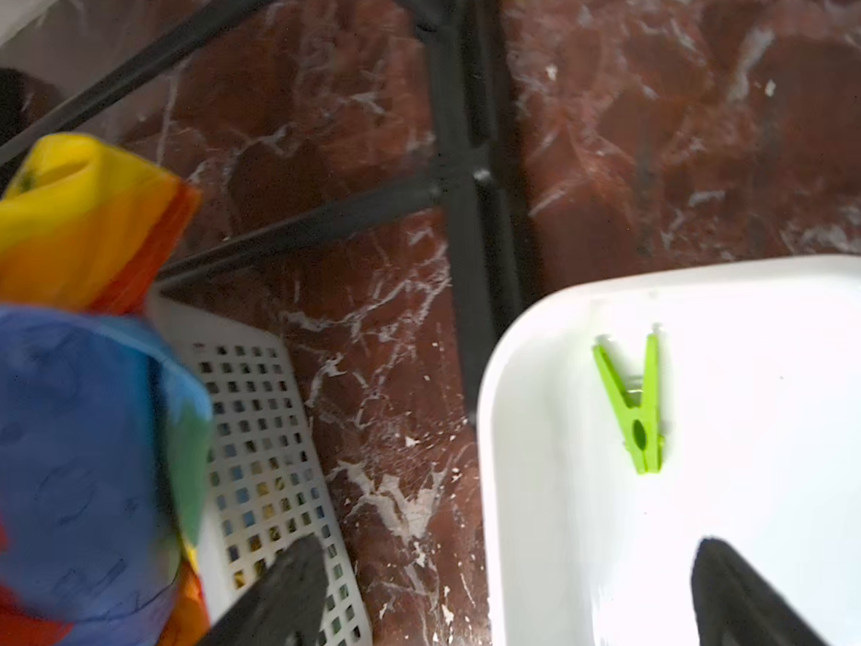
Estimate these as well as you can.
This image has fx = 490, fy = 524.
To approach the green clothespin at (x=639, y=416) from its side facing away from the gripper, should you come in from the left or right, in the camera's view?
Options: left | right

right

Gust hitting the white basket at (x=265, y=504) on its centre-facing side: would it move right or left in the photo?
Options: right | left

left

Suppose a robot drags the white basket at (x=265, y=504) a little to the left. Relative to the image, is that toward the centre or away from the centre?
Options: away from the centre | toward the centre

away from the centre

